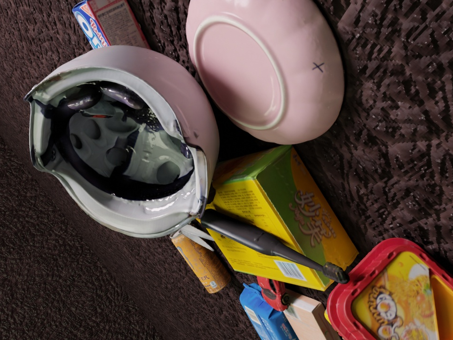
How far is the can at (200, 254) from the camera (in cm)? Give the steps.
Opposite edges: (183, 227), (225, 286)
True size parallel to the image plane ≈ 15.0 cm
Size in pixels = sqrt((225 - 183)^2 + (286 - 227)^2) = 72 px
Focal length ≈ 430 px
Distance = focal length * true size / size in pixels = 430 * 15.0 / 72 = 89.6 cm
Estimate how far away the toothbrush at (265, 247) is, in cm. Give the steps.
Opposite edges: (202, 213), (348, 281)
True size parallel to the image plane ≈ 17.8 cm
Size in pixels = sqrt((348 - 202)^2 + (281 - 213)^2) = 161 px
Distance = focal length * true size / size in pixels = 430 * 17.8 / 161 = 47.5 cm
